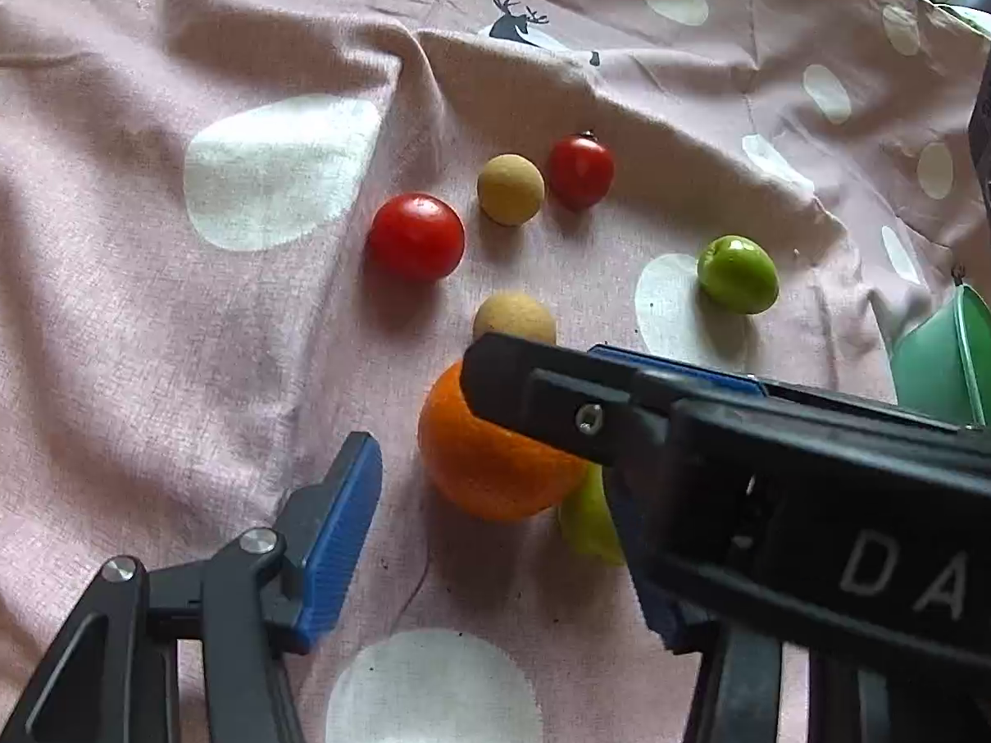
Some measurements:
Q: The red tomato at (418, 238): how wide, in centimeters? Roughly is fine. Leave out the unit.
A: 3
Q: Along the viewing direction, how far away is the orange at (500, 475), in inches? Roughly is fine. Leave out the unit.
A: 4
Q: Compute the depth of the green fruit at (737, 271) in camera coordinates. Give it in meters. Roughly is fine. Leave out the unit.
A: 0.20
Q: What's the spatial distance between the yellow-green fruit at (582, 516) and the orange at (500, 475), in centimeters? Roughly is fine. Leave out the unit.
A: 3
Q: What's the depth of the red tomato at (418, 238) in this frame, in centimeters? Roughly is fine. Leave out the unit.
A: 15
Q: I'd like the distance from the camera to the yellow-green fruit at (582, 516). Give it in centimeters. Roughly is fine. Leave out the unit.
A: 13
